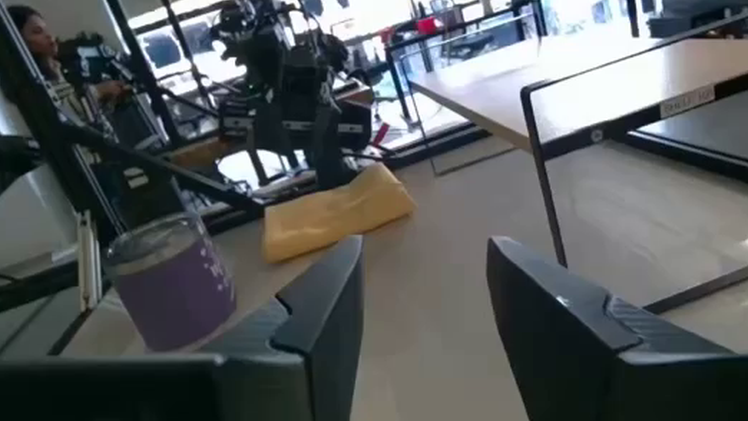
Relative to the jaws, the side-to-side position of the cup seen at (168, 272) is 22.7 cm to the left.
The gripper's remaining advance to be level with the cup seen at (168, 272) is 28.7 cm.
